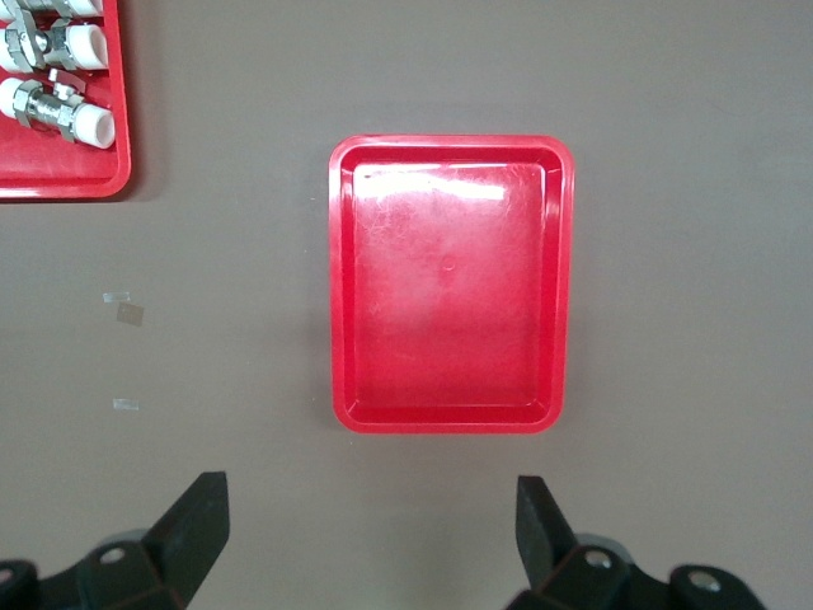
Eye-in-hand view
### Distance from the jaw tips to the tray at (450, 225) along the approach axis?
Something like 41.3 cm.

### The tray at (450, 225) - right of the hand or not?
Yes

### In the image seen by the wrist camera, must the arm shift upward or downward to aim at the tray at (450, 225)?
The answer is up.

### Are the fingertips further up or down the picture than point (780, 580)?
In the picture, the fingertips appear further up.

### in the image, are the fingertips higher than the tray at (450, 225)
No.

